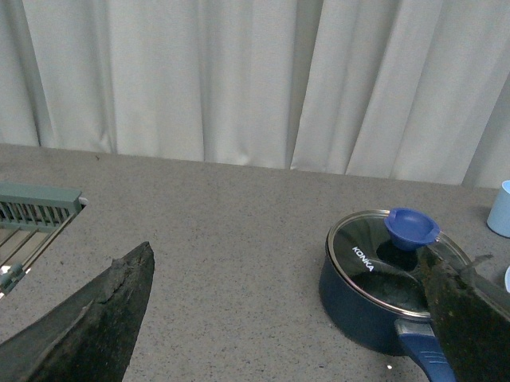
* **the lid at (381, 270) ahead of fingertips along the approach axis:** 18.5 cm
* **the pot at (370, 288) distance (gripper tips):** 27.2 cm
* **side shift to align with the lid at (381, 270):** right by 13.2 cm
* **up-down alignment to the lid at (381, 270), tool frame:** down by 18.3 cm
